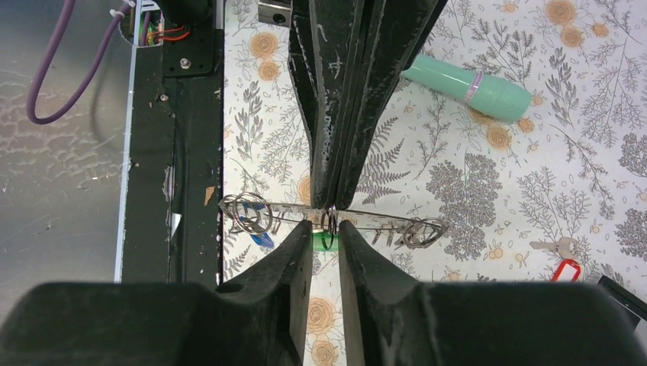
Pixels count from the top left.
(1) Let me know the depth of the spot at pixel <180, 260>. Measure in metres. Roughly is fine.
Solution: 0.40 m
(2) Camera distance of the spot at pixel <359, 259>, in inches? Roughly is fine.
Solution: 4 in
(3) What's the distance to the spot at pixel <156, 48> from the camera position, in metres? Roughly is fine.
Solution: 0.46 m
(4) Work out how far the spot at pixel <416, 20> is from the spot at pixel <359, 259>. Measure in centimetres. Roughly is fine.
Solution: 8 cm
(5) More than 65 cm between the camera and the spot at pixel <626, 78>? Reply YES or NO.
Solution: NO
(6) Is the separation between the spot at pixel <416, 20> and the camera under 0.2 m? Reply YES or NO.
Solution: YES
